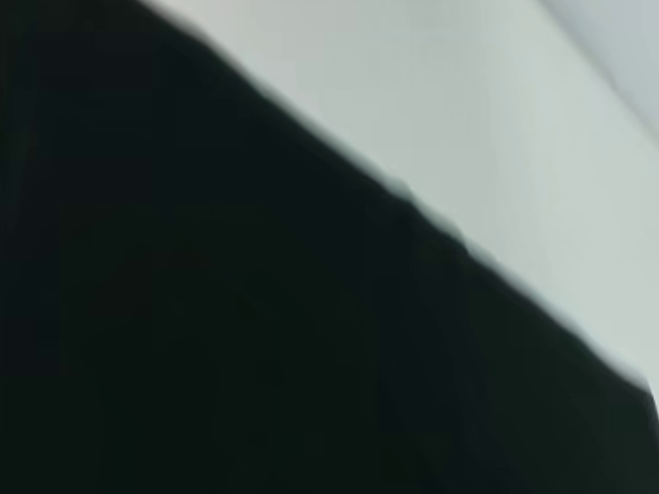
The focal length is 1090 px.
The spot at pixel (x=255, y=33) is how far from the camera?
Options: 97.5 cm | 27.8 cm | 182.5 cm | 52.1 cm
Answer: 52.1 cm
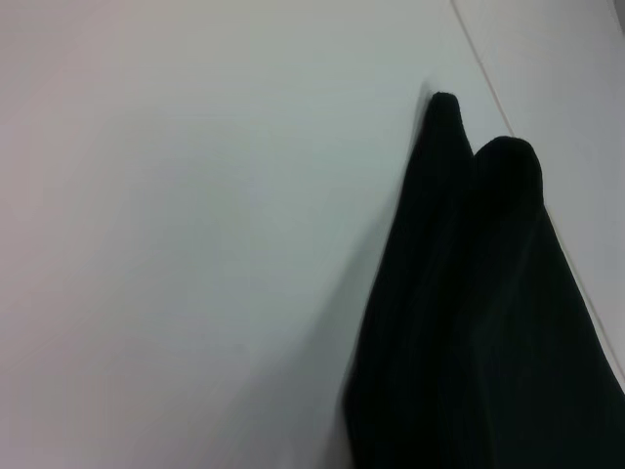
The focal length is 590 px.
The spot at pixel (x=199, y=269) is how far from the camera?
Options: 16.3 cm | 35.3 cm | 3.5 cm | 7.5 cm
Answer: 16.3 cm
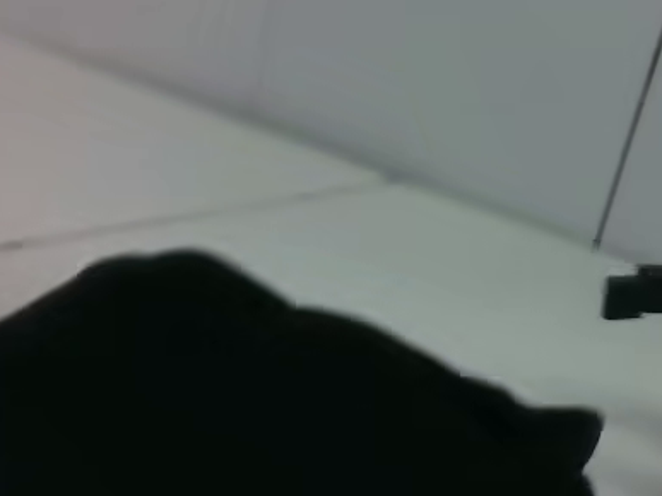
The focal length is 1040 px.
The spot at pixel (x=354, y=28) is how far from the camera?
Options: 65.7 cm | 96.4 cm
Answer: 96.4 cm
